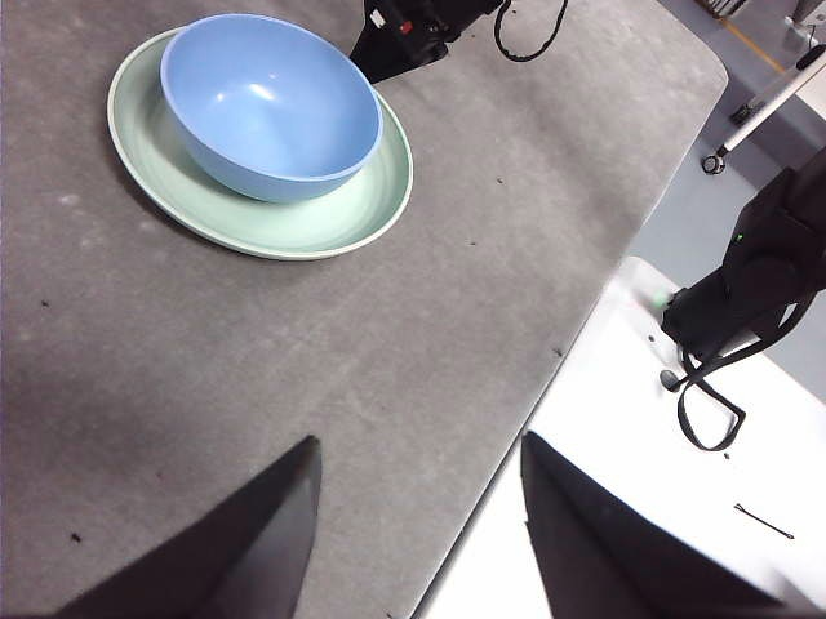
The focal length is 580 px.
Along the gripper's pointing direction, the blue bowl @ (276, 112) lies ahead of the fingertips by 33.9 cm.
In the gripper's frame, the blue bowl @ (276, 112) sits relative to its pointing line, up or down, at 5.6 cm up.
Along the gripper's pointing direction, the green plate @ (325, 226) lies ahead of the fingertips by 29.2 cm.
